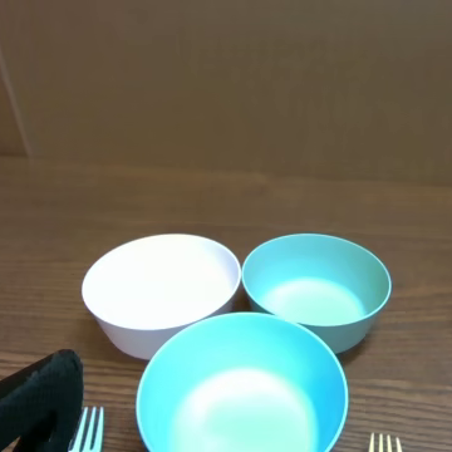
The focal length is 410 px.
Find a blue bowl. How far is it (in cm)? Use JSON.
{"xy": [241, 391], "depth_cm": 27.8}
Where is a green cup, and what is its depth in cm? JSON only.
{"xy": [317, 280], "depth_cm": 38.6}
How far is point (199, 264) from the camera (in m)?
0.36
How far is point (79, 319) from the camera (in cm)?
34.0
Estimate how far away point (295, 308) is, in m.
0.36
